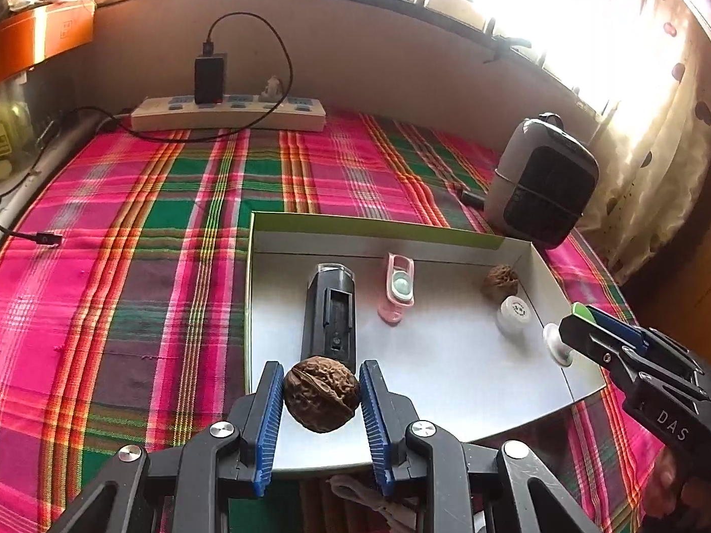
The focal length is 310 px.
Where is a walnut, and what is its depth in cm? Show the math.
Pixel: (321, 393)
Edge pixels: (292, 415), (350, 371)
Size in the image = sqrt((350 - 292)^2 + (415 - 371)^2) = 73 px
True size ≈ 2.7 cm
Depth = focal length * true size / size in the image = 310 * 2.7 / 73 = 11.5 cm
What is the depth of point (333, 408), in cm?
10.6
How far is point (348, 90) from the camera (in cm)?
42.4
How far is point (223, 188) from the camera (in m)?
0.252
